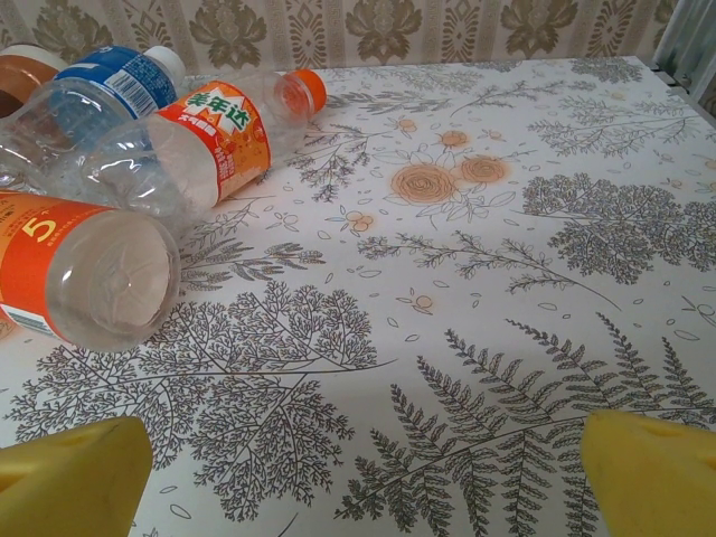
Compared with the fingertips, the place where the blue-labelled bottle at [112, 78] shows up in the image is higher.
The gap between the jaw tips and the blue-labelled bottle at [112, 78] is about 26.3 centimeters.
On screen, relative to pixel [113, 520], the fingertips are higher.
